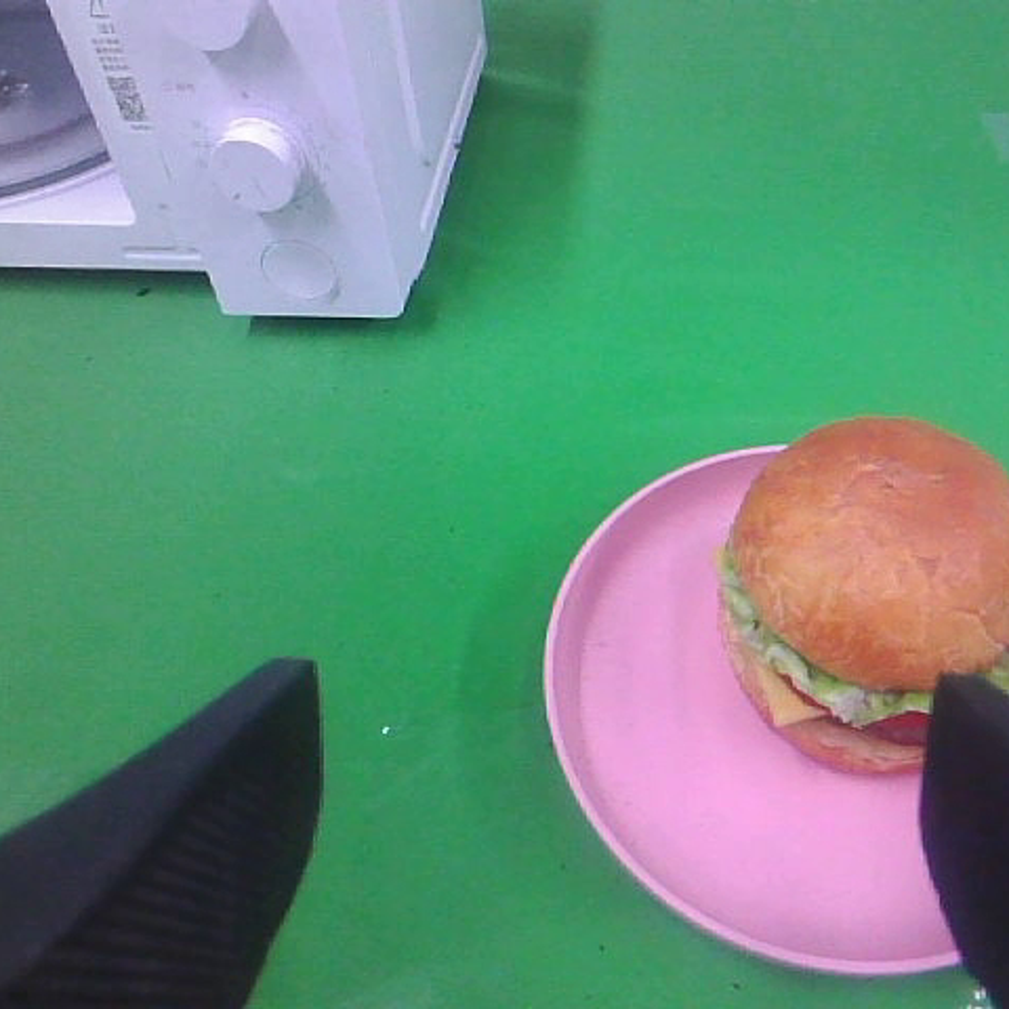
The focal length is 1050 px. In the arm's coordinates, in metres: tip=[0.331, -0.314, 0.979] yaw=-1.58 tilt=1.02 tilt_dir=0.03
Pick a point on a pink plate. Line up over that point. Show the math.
Pink plate: pixel (654, 736)
Spot straight below the gripper: below the picture
Error right in the picture ~ -0.003 m
Error up in the picture ~ 0.097 m
Picture right, in the arm's axes = (cos(yaw), sin(yaw)) = (cos(-1.58), sin(-1.58)) = (-0.009, -1.000)
Picture up, in the arm's axes = (-sin(yaw), cos(yaw)) = (1.000, -0.009)
Move = error right * picture right + error up * picture up = -0.003 * (-0.009, -1.000) + 0.097 * (1.000, -0.009) = (0.097, 0.002) m
Target = tip + move = (0.331, -0.314) + (0.097, 0.002) = (0.428, -0.312) m
Length of the move = sqrt(0.097**2 + 0.002**2) = 0.097 m
Lined up to begin with (within 0.02 m)? 0.097 >= 0.02, so no
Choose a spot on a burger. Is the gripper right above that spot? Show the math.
Burger: pixel (886, 556)
Spot straight below the gripper: below the picture
Error right in the picture ~ 0.067 m
Error up in the picture ~ 0.114 m
Picture right, in the arm's axes = (cos(yaw), sin(yaw)) = (cos(-1.58), sin(-1.58)) = (-0.009, -1.000)
Picture up, in the arm's axes = (-sin(yaw), cos(yaw)) = (1.000, -0.009)
Move = error right * picture right + error up * picture up = 0.067 * (-0.009, -1.000) + 0.114 * (1.000, -0.009) = (0.113, -0.068) m
Target = tip + move = (0.331, -0.314) + (0.113, -0.068) = (0.444, -0.382) m
Length of the move = sqrt(0.113**2 + (-0.068)**2) = 0.132 m
Lined up (within 0.02 m)? 0.132 >= 0.02, so no
